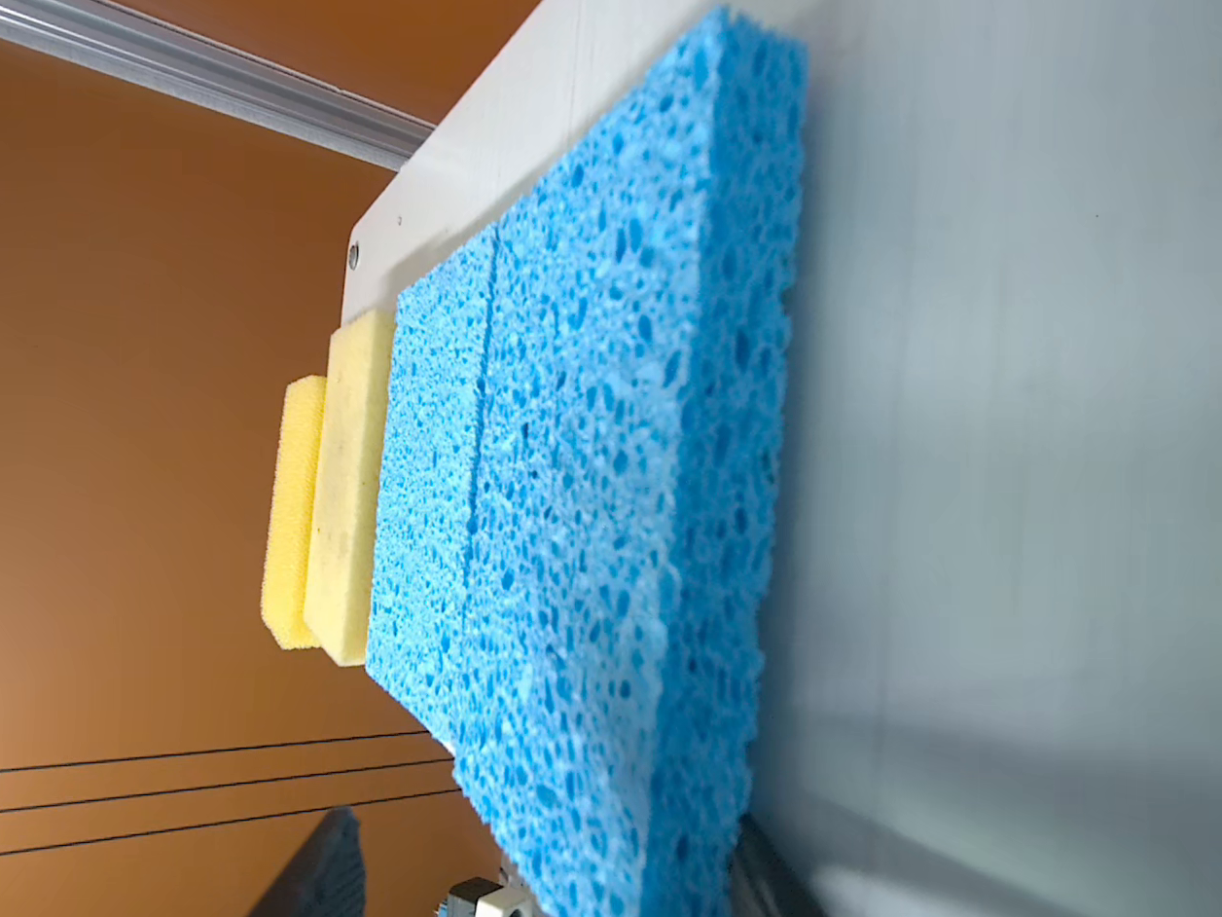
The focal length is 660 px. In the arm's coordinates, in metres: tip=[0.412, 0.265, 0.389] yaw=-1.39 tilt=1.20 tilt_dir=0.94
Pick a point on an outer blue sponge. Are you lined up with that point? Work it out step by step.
Outer blue sponge: pixel (612, 507)
Where the gripper would land if lowered vertically: (569, 834)
Gap right in the picture ≈ 0.013 m
Gap up in the picture ≈ 0.044 m
Picture right, in the arm's axes = (cos(yaw), sin(yaw)) = (cos(-1.39), sin(-1.39)) = (0.180, -0.984)
Picture up, in the arm's axes = (-sin(yaw), cos(yaw)) = (0.984, 0.180)
Move = gap right · picture right + gap up · picture up = 0.013 · (0.180, -0.984) + 0.044 · (0.984, 0.180) = (0.046, -0.005) m
Goal = tip + move = (0.412, 0.265) + (0.046, -0.005) = (0.458, 0.260) m
Distance to move = √(0.046² + (-0.005)²) = 0.046 m
Lined up (within 0.02 m)? 0.046 ≥ 0.02, so no
